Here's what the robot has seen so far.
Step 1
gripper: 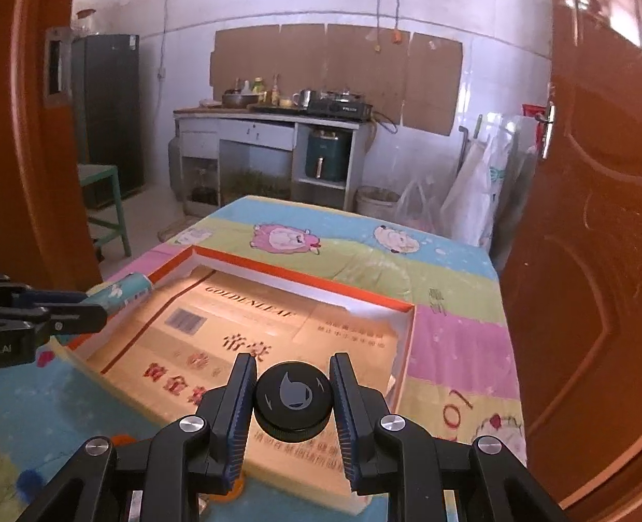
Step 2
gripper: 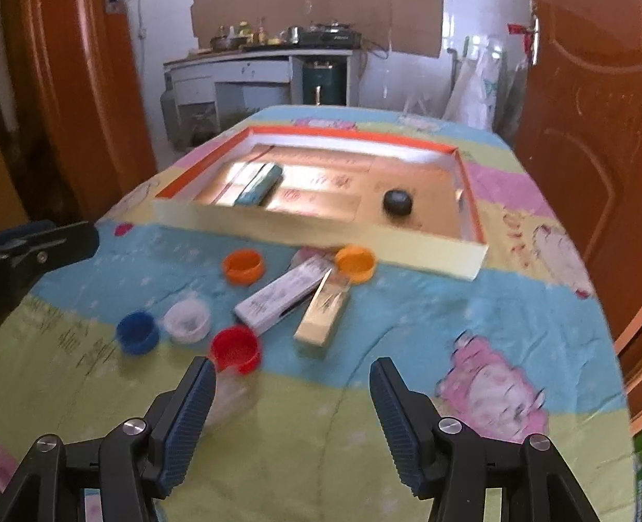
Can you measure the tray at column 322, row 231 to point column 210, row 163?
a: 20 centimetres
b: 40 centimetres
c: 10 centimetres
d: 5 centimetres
a

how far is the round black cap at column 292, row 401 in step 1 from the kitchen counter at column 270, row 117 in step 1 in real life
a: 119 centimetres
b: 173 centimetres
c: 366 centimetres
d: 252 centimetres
b

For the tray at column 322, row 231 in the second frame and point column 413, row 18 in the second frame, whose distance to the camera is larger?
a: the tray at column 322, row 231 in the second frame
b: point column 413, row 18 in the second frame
b

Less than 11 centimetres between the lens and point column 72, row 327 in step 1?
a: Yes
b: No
b

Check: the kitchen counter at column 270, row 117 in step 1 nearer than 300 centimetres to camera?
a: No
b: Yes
b

